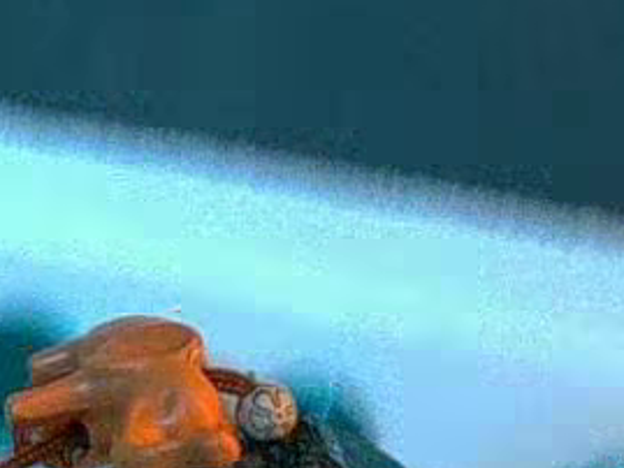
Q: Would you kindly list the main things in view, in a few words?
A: Orange-brown object, small round patterned piece, pale blue surface
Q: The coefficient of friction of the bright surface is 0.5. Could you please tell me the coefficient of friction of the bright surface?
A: The bright surface has a coefficient of friction of 0.5.
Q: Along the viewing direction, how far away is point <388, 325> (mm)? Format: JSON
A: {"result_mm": 125}
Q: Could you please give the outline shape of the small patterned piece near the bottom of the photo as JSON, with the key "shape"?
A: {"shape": "round"}
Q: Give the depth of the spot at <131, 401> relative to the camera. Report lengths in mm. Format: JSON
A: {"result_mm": 96}
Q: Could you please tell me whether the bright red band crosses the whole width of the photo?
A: The bright band does cross the whole width, but it is pale blue rather than red.
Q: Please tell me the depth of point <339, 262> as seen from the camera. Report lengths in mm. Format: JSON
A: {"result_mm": 128}
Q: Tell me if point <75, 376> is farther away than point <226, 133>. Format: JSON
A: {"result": false}
